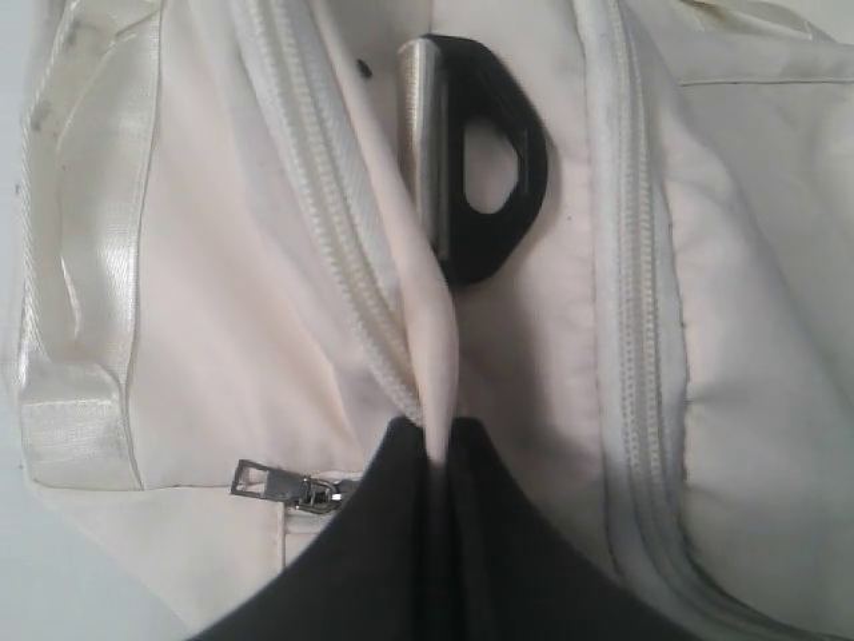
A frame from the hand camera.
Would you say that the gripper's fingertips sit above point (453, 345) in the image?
No.
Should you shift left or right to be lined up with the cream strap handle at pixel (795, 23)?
I'm going with right.
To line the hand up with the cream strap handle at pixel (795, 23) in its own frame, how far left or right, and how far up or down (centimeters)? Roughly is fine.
The gripper should go 18 cm to the right and 8 cm up.
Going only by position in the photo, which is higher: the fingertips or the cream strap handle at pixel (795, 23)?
The cream strap handle at pixel (795, 23) is higher in the photo.
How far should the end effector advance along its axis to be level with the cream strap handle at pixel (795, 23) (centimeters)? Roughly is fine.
26 cm from the fingertips.
